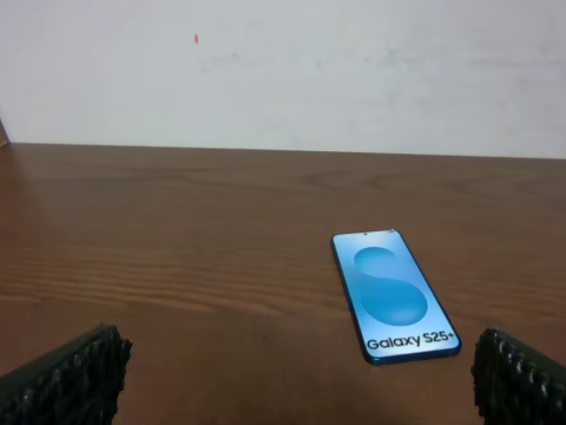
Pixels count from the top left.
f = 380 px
the camera and the point at (59, 187) more than 40 centimetres apart? Write 1 for yes and 0 for no.
Answer:
1
the camera and the point at (111, 206) more than 30 centimetres apart? Write 1 for yes and 0 for no.
Answer:
1
the camera and the point at (201, 367) more than 10 centimetres apart? Write 1 for yes and 0 for no.
Answer:
1
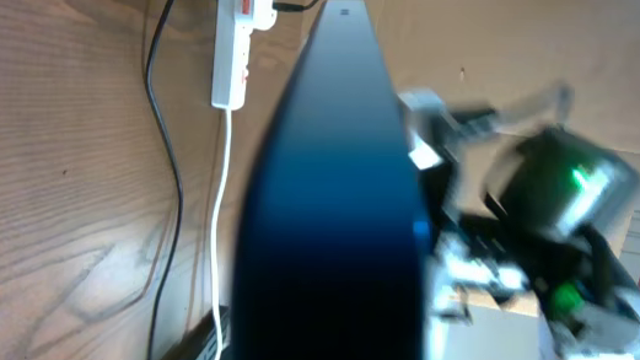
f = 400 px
the camera and the point at (89, 343) more than 15 centimetres apart? Write 1 for yes and 0 for no.
Answer:
1
the camera and the point at (93, 279) more than 20 centimetres apart? Write 1 for yes and 0 for no.
Answer:
1
the camera and the point at (203, 285) more than 80 centimetres apart? Write 1 for yes and 0 for no.
Answer:
0
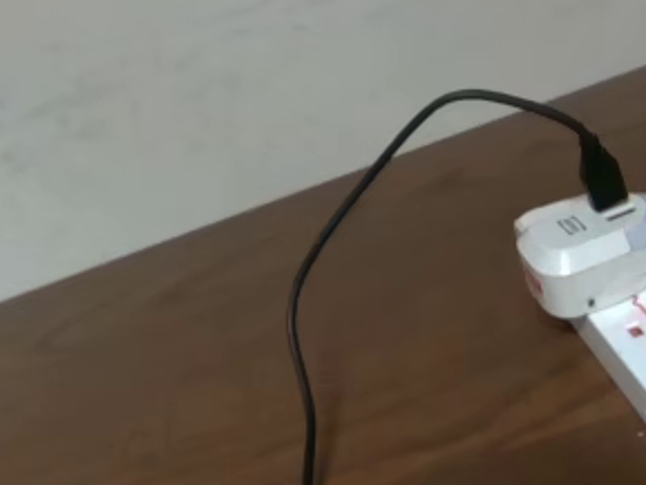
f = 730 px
the camera and the point at (425, 139) more than 34 centimetres apart? Write 1 for yes and 0 for no.
Answer:
1
the camera and the point at (528, 354) more than 70 centimetres apart? Write 1 for yes and 0 for no.
Answer:
0
the camera and the point at (519, 383) more than 20 centimetres apart? Write 1 for yes and 0 for no.
Answer:
1
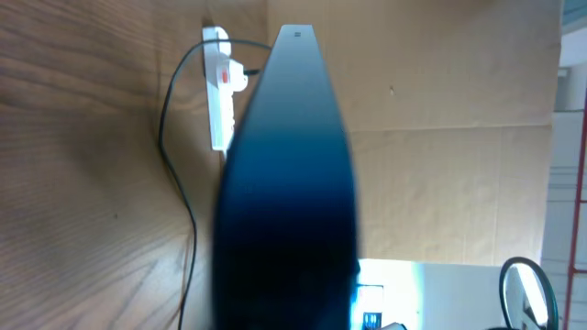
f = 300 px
the camera and the point at (484, 128) more than 100 centimetres apart? Write 1 for yes and 0 for no.
Answer:
0
the camera and the point at (27, 67) more than 10 centimetres apart? Write 1 for yes and 0 for no.
Answer:
1
the camera and the point at (197, 82) more than 100 centimetres apart? Write 1 for yes and 0 for no.
Answer:
0
